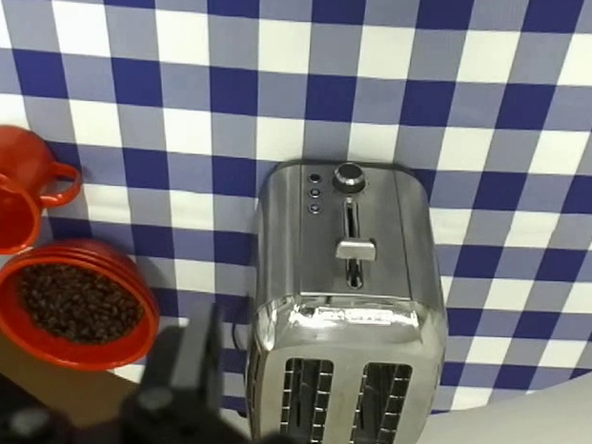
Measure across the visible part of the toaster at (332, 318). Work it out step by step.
True span ≈ 14.2 cm
Opposite edges: (253, 313), (446, 327)
Span in pixels = √((446 - 253)² + (327 - 313)²) = 194 px
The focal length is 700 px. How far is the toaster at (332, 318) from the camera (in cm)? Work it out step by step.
Depth = focal length × true span / span in pixels = 700 × 14.2 / 194 = 51.2 cm
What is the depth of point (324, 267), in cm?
52.2
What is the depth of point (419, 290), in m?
0.507
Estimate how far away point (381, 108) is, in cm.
58.3
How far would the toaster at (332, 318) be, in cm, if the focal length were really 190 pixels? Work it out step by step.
Depth = focal length × true span / span in pixels = 190 × 14.2 / 194 = 13.9 cm
